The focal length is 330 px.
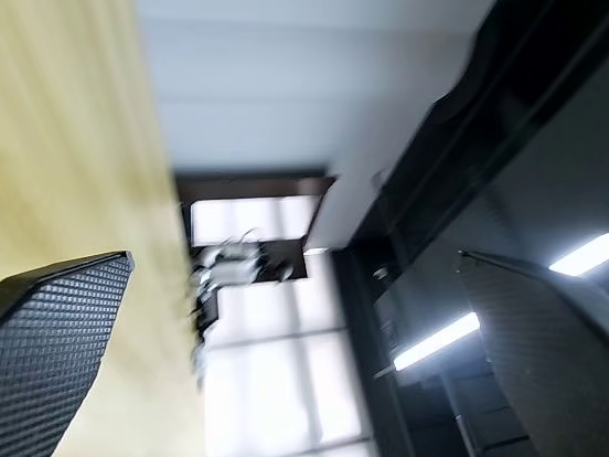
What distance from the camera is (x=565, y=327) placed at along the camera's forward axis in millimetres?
58

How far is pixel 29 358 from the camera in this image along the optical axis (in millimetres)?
64

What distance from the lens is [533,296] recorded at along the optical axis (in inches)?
2.67

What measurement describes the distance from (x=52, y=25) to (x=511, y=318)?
0.448m

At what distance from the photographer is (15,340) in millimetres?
60

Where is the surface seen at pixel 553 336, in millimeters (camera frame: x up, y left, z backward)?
(-20, -45, -61)

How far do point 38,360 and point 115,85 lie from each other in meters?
0.566

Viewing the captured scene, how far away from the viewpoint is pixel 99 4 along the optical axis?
0.461 meters

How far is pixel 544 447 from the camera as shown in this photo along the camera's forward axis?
6.4 centimetres

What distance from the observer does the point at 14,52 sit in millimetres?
267

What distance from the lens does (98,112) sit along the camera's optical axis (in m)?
0.447

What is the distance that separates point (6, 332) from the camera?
58 mm

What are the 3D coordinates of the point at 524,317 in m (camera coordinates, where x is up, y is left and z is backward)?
(-0.019, -0.046, -0.070)

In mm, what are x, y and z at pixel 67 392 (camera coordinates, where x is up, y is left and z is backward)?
(-38, 55, -76)

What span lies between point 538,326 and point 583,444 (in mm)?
21
